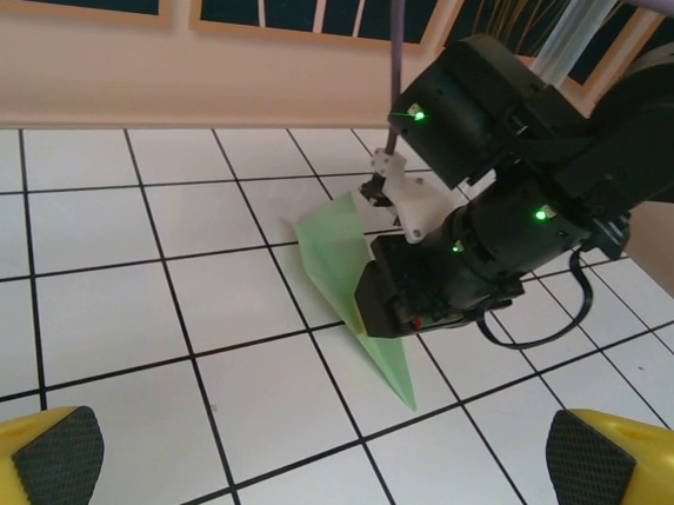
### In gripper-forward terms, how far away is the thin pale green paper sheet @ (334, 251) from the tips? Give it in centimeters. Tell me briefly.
33.6 cm forward.

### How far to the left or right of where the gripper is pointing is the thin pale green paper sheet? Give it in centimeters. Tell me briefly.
Looks like 1.3 cm to the right.

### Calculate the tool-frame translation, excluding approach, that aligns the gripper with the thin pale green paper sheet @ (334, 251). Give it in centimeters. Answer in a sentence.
Go 1.3 cm to the right and 11.9 cm down.

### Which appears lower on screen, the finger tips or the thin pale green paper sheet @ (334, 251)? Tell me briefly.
In the image, the finger tips appear lower than the thin pale green paper sheet @ (334, 251).

